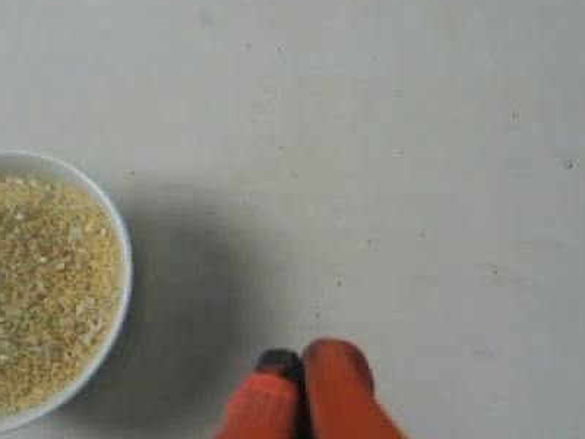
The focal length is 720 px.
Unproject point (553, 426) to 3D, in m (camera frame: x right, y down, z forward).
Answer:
(0.116, 0.092, 0.323)

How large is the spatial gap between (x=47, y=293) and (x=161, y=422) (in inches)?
3.20

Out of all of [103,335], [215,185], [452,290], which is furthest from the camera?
[215,185]

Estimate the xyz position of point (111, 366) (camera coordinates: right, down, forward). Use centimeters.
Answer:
(-8.9, 7.2, 35.7)

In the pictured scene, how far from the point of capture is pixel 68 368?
31.7cm

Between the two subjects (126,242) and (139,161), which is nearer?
(126,242)

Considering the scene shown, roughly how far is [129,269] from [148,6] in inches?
6.77

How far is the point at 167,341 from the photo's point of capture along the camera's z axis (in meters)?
0.356

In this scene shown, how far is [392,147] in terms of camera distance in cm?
36.8

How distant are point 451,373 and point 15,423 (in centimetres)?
19.0

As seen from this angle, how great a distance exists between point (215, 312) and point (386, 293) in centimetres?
8.5

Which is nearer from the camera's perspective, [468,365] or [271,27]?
[468,365]

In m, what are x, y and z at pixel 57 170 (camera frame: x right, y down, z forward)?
(-0.108, -0.023, 0.333)

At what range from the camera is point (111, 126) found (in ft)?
1.284

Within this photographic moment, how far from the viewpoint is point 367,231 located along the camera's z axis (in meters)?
0.358

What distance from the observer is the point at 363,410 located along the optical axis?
9.4cm

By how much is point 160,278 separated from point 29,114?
0.401 feet

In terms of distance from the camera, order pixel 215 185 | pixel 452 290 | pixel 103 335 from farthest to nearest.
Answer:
1. pixel 215 185
2. pixel 452 290
3. pixel 103 335

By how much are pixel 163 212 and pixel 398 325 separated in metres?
0.133

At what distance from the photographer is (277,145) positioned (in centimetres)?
37.6

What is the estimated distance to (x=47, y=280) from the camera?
33.2 cm

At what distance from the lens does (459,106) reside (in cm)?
36.9

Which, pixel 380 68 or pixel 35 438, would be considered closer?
pixel 35 438
